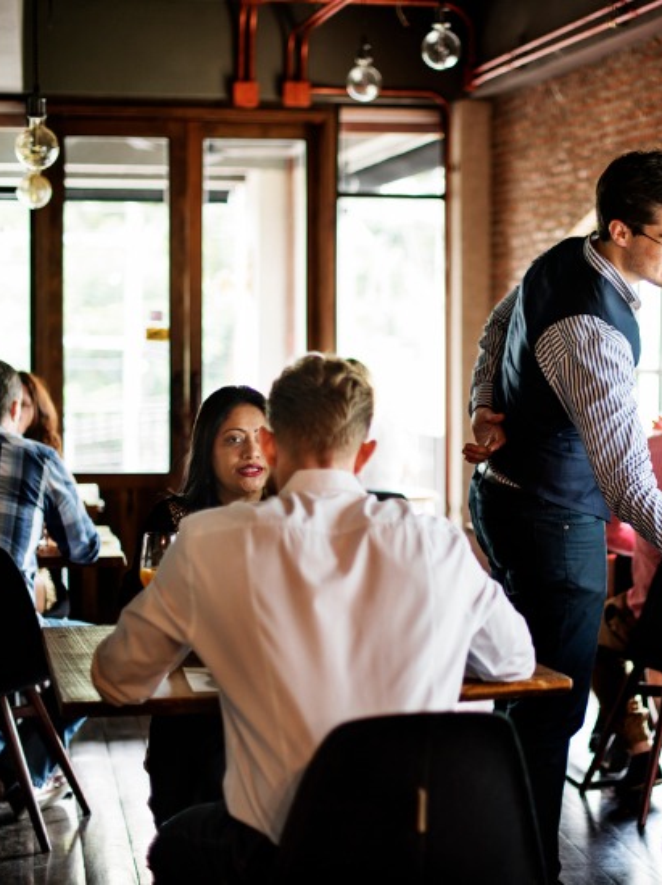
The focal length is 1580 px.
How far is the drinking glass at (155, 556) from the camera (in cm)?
331.6
